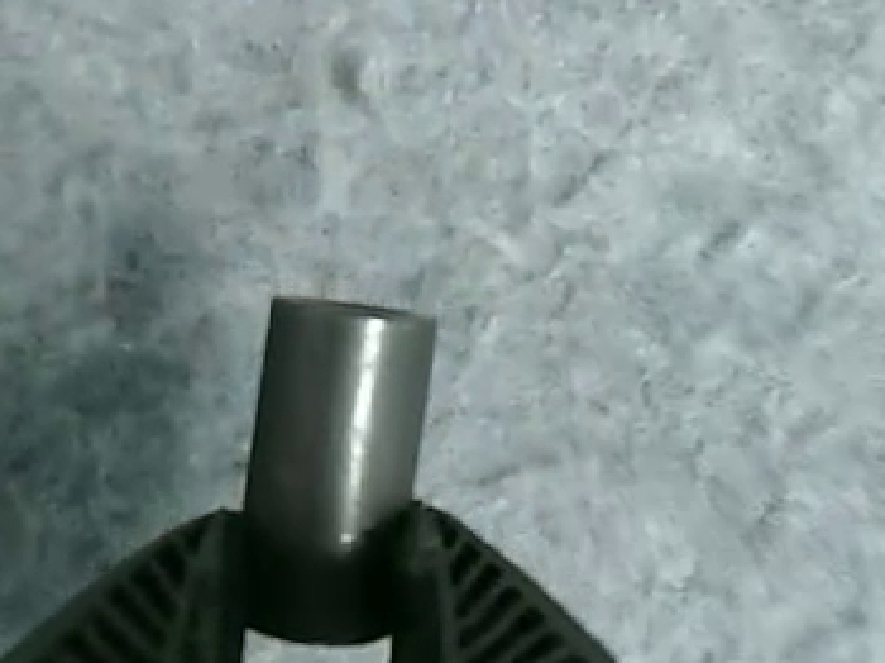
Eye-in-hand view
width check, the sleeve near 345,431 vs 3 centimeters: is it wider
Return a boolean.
false
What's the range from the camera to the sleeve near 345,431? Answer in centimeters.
approx. 11.5 centimeters
